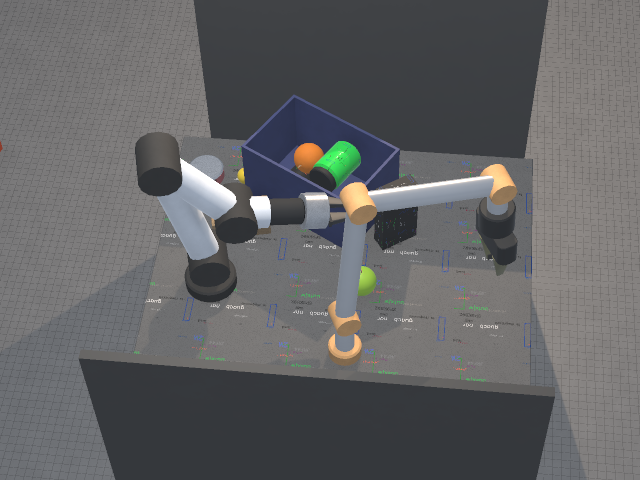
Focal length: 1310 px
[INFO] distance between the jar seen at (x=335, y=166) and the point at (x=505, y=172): 1.8 ft
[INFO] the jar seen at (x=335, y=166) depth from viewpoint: 9.7 ft
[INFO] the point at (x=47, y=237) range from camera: 12.9 ft
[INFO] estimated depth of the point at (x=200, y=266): 9.2 ft
